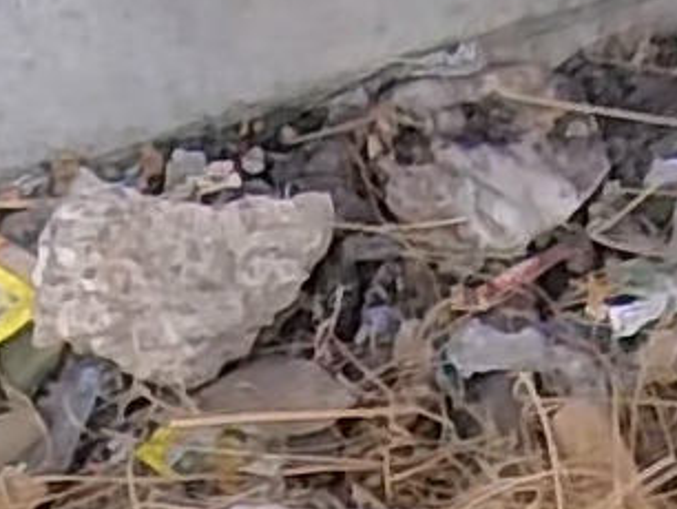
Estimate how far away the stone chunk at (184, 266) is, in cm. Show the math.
Edges: (36, 245), (329, 245)
Actual span ≈ 23.6 cm
Apparent span = 329 - 36 = 293 px
Focal length ≈ 1360 px
Depth = focal length * actual span / apparent span = 1360 * 23.6 / 293 = 109.5 cm
